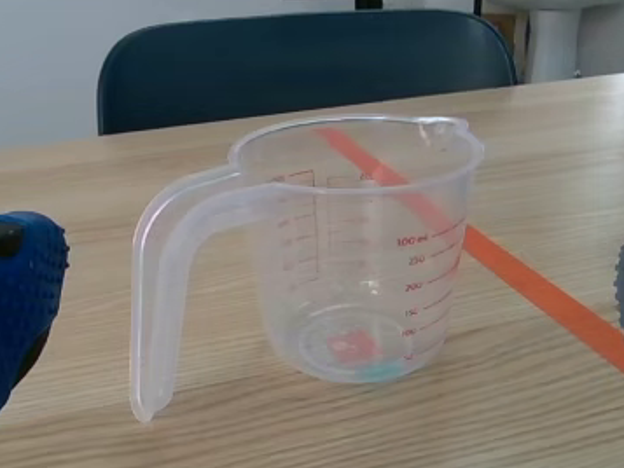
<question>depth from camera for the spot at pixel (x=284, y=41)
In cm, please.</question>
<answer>73.4</answer>
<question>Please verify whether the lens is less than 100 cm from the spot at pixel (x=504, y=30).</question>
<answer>no</answer>
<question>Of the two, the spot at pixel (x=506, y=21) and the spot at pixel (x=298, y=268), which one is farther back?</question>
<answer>spot at pixel (x=506, y=21)</answer>
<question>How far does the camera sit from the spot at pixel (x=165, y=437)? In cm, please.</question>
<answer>23.9</answer>
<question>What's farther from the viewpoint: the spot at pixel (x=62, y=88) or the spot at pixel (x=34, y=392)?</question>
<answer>spot at pixel (x=62, y=88)</answer>
